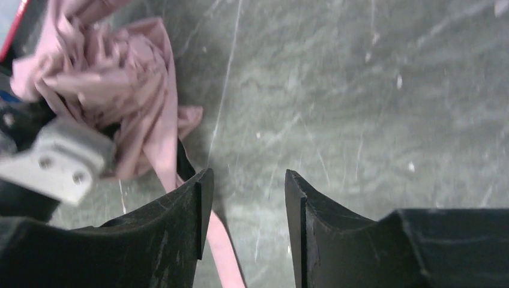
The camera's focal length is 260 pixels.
Input: On a centred gripper, which side is a bumper pad against the umbrella at (x=120, y=78) least needed, left or right?
A. left
B. right
Output: B
Input: To bring the umbrella at (x=120, y=78) into the middle of the view after focusing on the pink strap at (x=223, y=255), should I tell the operator to pan left or right?
A. right
B. left
Output: B
